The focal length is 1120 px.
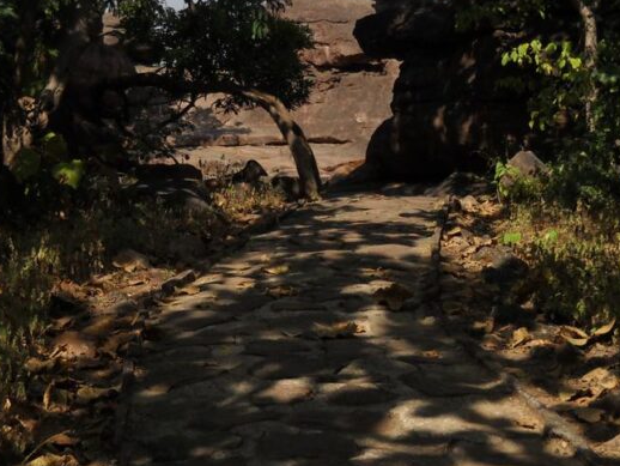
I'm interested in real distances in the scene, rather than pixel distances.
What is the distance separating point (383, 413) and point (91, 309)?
3.04m

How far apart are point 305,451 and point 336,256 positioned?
5148 millimetres

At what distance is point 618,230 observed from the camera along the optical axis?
10203 millimetres

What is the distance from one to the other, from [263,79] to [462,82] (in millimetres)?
3258

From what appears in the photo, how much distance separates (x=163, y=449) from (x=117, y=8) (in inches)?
515

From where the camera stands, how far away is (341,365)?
7243 mm

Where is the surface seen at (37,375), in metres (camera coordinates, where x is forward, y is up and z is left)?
(6.96, -0.87, 1.66)

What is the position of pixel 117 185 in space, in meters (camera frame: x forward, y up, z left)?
(13.69, 0.58, 2.33)

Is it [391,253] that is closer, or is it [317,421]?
[317,421]

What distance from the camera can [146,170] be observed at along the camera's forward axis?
15827mm

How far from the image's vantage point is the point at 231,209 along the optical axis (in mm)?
14386

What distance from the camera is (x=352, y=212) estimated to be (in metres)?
14.3

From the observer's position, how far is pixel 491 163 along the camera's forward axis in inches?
625

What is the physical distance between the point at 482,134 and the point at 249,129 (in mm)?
13008

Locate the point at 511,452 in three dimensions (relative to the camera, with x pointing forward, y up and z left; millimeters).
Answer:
(5831, -1132, -1045)

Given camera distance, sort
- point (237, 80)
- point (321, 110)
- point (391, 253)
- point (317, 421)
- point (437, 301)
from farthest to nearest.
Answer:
point (321, 110)
point (237, 80)
point (391, 253)
point (437, 301)
point (317, 421)

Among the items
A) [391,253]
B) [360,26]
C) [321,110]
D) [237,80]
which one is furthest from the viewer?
[321,110]

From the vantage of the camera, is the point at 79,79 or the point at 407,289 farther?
the point at 79,79

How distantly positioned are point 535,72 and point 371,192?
3.25 metres

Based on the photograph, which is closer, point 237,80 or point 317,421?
point 317,421

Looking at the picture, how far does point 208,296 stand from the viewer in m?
9.17

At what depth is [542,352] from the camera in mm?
7508

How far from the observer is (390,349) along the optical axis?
762cm
